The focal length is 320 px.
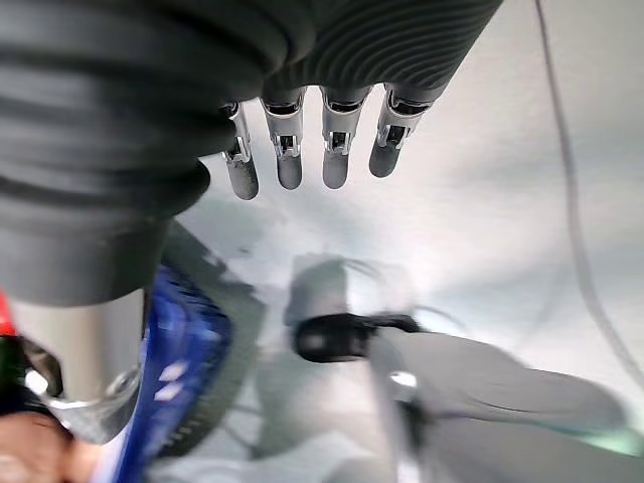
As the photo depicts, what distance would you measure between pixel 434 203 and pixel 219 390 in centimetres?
47.0

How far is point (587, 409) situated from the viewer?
0.387 ft

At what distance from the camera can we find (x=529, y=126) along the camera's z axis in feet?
1.691

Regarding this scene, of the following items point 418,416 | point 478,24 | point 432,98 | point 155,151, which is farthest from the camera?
point 418,416

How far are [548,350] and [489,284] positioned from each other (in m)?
0.129

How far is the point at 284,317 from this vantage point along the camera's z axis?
0.532m

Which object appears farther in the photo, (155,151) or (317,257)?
(317,257)

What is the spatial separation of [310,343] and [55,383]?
16.31 inches

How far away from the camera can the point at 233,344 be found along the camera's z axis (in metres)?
0.535

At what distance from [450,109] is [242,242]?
0.414 metres

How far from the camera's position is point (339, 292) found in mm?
527

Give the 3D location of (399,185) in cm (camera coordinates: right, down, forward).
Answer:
(15.5, -11.9, 53.2)

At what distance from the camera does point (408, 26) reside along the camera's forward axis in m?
0.067

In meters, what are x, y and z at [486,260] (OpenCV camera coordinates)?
(0.285, 0.006, 0.508)

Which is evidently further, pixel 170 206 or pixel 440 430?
pixel 440 430

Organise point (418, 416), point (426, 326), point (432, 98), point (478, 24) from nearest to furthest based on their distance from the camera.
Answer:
point (478, 24)
point (432, 98)
point (418, 416)
point (426, 326)

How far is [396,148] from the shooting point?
0.513ft

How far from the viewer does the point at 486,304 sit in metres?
0.502

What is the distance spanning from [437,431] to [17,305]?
5.91 inches

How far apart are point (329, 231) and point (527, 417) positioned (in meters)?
0.429

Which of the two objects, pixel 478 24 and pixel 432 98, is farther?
pixel 432 98

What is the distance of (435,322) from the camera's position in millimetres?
508

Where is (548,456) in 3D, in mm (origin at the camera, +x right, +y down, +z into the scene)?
(79, 65, 103)
